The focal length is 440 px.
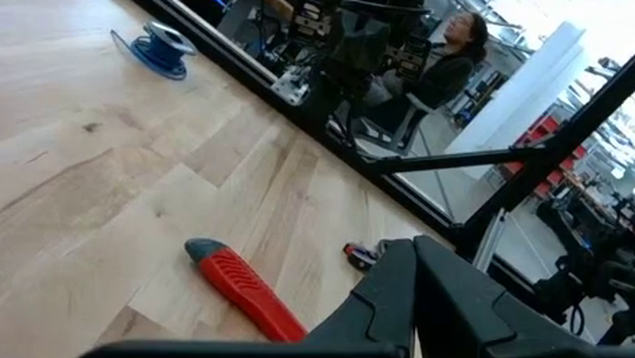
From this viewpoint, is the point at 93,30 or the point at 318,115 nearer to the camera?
the point at 93,30

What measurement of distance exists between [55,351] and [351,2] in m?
0.475

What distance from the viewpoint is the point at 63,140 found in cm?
36.3

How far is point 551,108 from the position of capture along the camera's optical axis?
4.754 metres

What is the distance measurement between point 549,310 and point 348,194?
51.0 cm

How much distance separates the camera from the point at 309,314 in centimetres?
38.0

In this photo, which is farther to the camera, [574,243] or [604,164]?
[604,164]

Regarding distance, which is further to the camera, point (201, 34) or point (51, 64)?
point (201, 34)

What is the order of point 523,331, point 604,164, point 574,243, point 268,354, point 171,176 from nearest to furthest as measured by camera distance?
point 268,354, point 523,331, point 171,176, point 574,243, point 604,164

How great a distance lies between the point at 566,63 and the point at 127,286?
533.3 centimetres

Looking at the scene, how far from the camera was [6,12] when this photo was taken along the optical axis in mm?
455

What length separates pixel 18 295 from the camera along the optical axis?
0.810 ft

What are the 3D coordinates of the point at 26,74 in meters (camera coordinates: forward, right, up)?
(0.399, -0.243, 0.088)

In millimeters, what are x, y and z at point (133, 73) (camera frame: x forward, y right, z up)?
(524, -206, 120)

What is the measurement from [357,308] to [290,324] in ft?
0.930

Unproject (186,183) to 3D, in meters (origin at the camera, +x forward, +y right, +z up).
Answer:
(0.419, -0.118, -0.004)

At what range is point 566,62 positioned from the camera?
4.585 meters

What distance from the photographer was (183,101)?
0.548m

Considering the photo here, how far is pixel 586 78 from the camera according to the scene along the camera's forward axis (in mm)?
4549

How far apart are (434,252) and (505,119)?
17.290ft

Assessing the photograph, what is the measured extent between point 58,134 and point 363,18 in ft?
1.179

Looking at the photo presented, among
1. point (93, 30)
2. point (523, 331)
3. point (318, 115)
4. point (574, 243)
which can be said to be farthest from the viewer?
point (574, 243)

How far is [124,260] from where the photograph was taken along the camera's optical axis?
307 mm
